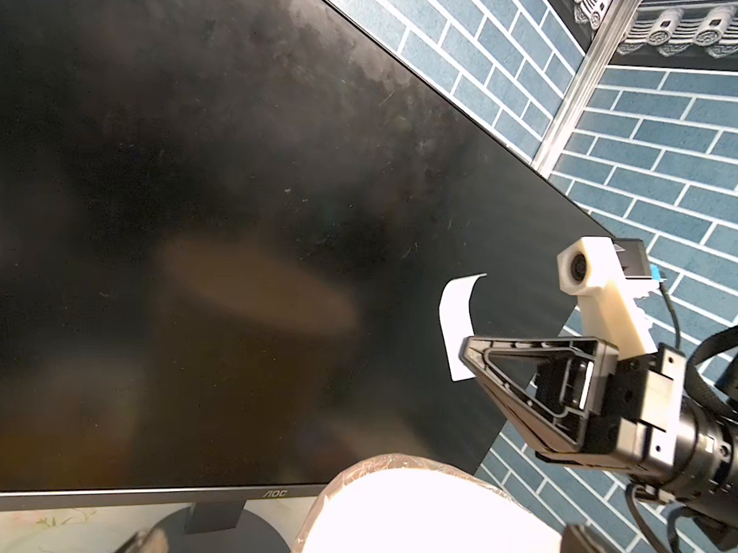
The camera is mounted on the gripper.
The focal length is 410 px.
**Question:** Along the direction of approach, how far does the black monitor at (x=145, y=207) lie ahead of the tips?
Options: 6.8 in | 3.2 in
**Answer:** 6.8 in

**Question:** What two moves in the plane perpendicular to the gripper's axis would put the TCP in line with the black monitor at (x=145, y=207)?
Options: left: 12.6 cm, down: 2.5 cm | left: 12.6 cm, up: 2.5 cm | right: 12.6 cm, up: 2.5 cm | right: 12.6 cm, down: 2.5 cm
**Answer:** left: 12.6 cm, up: 2.5 cm

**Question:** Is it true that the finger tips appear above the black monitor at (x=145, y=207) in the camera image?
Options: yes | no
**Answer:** no

